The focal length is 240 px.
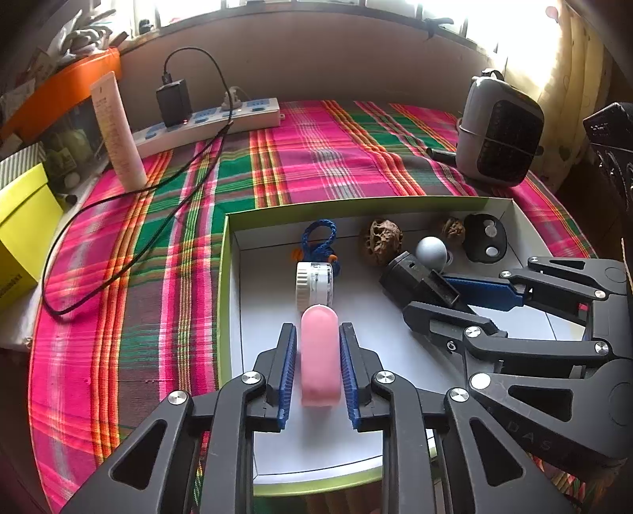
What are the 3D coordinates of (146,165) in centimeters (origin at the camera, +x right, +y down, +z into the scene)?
(-23.0, -14.1, 25.0)

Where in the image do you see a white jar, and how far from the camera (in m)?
(314,283), 0.122 m

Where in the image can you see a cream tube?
(117,131)

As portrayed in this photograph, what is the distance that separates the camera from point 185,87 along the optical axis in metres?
0.242

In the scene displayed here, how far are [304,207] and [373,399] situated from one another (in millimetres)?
112

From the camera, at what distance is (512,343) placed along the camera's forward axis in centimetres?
6.8

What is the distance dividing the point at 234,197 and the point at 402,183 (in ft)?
0.527

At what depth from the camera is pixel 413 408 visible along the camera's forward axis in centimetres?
6.2

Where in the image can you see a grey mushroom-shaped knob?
[431,248]

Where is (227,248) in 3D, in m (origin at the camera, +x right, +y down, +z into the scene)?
(-0.050, -0.012, 0.132)

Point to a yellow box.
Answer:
(19, 241)

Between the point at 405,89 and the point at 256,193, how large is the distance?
18.86 inches

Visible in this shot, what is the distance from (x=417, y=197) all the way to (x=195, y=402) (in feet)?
0.556

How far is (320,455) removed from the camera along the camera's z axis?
0.095m

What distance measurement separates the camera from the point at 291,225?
0.153 m

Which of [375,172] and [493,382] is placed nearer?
[493,382]

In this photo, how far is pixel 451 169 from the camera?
9.54 inches

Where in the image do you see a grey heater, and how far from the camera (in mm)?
(498, 134), 176 mm

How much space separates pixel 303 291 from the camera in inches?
4.75

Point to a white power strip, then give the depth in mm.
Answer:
(206,122), 263 mm

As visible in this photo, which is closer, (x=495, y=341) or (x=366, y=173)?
(x=495, y=341)

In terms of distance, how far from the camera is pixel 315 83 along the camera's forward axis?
15.41 inches

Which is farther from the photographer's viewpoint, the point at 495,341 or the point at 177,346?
the point at 177,346
